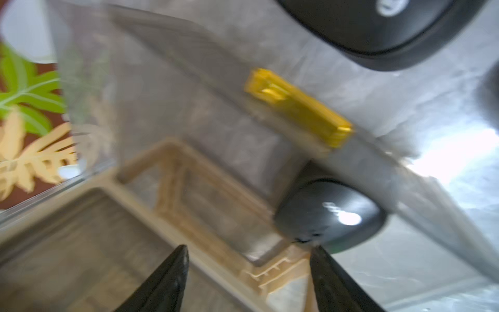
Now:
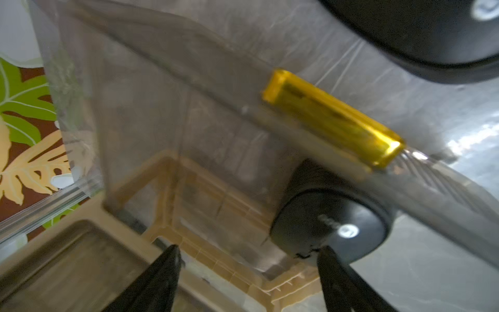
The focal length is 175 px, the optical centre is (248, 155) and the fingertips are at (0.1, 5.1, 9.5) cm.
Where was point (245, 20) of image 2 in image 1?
[224, 19]
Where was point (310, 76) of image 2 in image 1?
[280, 66]
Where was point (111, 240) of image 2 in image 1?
[121, 207]
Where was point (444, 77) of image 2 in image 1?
[379, 65]
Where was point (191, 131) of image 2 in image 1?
[191, 121]
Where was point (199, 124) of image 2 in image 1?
[198, 114]
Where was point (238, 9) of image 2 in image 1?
[218, 10]
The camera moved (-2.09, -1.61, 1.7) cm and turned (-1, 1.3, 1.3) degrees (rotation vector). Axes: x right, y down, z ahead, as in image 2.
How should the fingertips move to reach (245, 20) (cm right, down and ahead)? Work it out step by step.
Match in image 1: (224, 19)
Lens distortion: small
Corrected for the turn = (224, 19) rotated by (1, -1.3, -1.3) degrees = (216, 14)
Parallax in x = 216 - 245 = -29 px
Pixels from centre = 216 - 248 = -32 px
Depth = (focal length * move right - pixels from centre * move ahead) / parallax = (175 * (-2.09) - (-32) * 1.7) / (-29) = (-365.75 - (-54.4)) / (-29) = -311.35 / (-29) = 10.7 cm
Right of the camera: about -0.2 cm
Down from the camera: about -7.7 cm
Offset = (right, down, depth) - fingertips = (-0.2, -7.7, 10.7) - (0.1, 5.1, 9.5) = (-0.3, -12.8, 1.2) cm
Is that point where the fingertips would close? no
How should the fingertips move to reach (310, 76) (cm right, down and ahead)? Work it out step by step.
Match in image 1: (280, 66)
Lens distortion: small
Corrected for the turn = (280, 66) rotated by (1, -1.3, -1.3) degrees = (274, 62)
Parallax in x = 274 - 310 = -36 px
Pixels from centre = 274 - 248 = 26 px
Depth = (focal length * move right - pixels from centre * move ahead) / parallax = (175 * (-2.09) - 26 * 1.7) / (-36) = (-365.75 - 44.2) / (-36) = -409.95 / (-36) = 11.4 cm
Right of the camera: about 4.1 cm
Down from the camera: about -4.8 cm
Offset = (right, down, depth) - fingertips = (4.1, -4.8, 11.4) - (0.1, 5.1, 9.5) = (4.0, -9.9, 1.9) cm
Is that point where the fingertips would close? no
